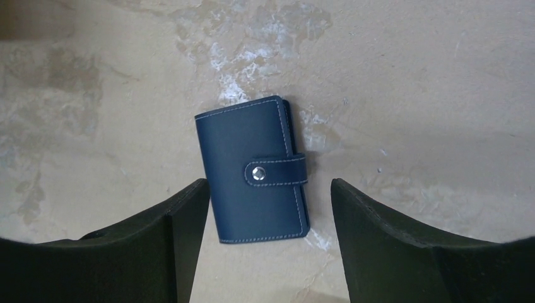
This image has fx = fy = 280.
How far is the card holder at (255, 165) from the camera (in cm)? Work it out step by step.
Actual size ≈ 10.2 cm
Opposite edges: (242, 103), (270, 240)
Size in the image = √((270 − 242)² + (240 − 103)²) = 140 px
Depth = focal length × actual size ÷ size in the image = 280 × 10.2 ÷ 140 = 20.4 cm
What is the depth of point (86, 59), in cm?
25.8
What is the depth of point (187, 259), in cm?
11.3
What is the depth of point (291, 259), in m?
0.223
